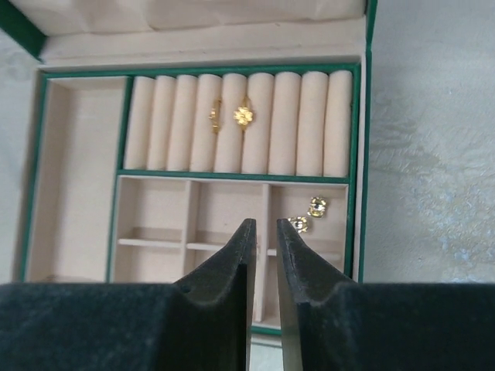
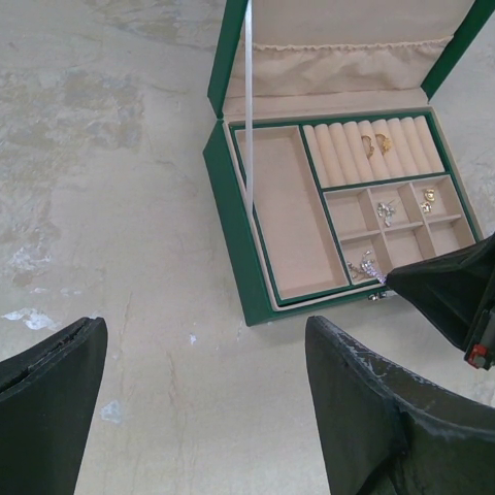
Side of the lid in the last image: right.
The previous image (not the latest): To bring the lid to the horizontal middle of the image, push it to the right.
